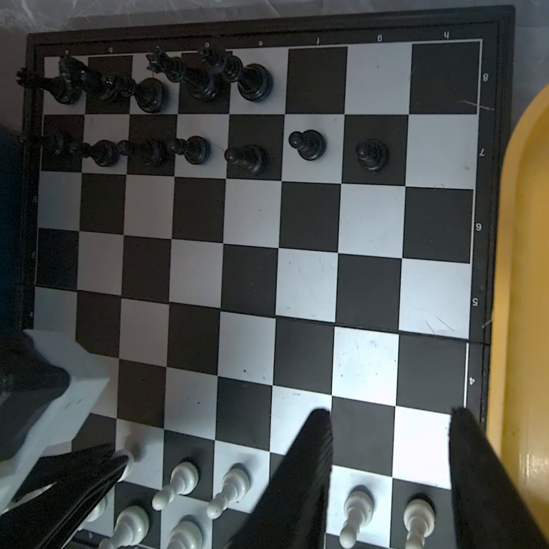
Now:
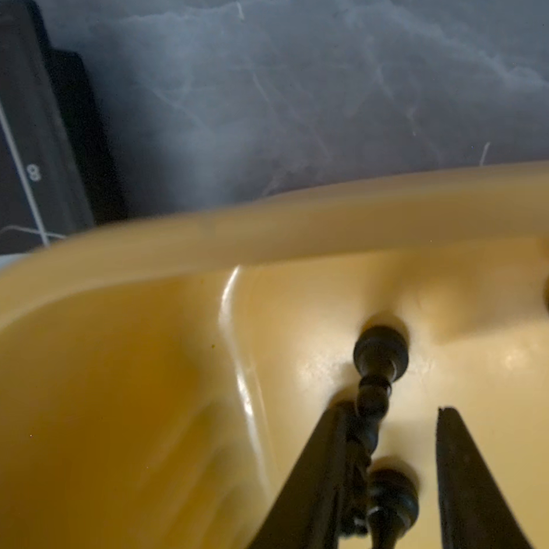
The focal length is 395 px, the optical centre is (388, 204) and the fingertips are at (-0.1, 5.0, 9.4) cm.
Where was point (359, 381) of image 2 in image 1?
out of view
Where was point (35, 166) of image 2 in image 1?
[487, 74]
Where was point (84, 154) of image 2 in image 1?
[509, 73]
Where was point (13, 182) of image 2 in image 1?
[473, 80]
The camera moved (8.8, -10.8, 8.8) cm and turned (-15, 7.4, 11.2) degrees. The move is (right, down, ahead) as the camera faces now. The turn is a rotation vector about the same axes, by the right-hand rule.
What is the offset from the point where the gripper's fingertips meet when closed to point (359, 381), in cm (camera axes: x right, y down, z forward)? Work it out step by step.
Match in image 1: out of view, so can't triangulate
Depth by eye ≈ 10.6 cm
Right of the camera ≈ -0.8 cm
Down from the camera ≈ 4.5 cm
From the fingertips = (right, down, depth) − fingertips = (-0.8, 4.5, 10.6) − (-0.1, 5.0, 9.4) = (-0.7, -0.5, 1.2) cm
Between the fingers? maybe
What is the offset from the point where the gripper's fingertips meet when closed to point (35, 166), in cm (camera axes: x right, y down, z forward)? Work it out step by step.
Match in image 1: (487, 74)
Lens distortion: small
Corrected for the turn = (487, 74) rotated by (15, -7.4, -11.2) degrees = (403, -64)
Shift in x = 403 − 35 = 368 px
Pixels from centre = 403 − 388 = 15 px
Depth = (focal length × move right − pixels from centre × move ahead) ÷ shift = (395 × 8.8 − 15 × 8.8) ÷ 368 = (3476 − 132) ÷ 368 = 3344 ÷ 368 = 9.1 cm
Right of the camera = (x − centre x) × depth ÷ focal length = (35 − 388) × 9.1 ÷ 395 = -8.1 cm
Down from the camera = (y − centre y) × depth ÷ focal length = (166 − 204) × 9.1 ÷ 395 = -0.9 cm
From the fingertips = (right, down, depth) − fingertips = (-8.1, -0.9, 9.1) − (-0.1, 5.0, 9.4) = (-8.0, -5.9, -0.3) cm
Between the fingers? no
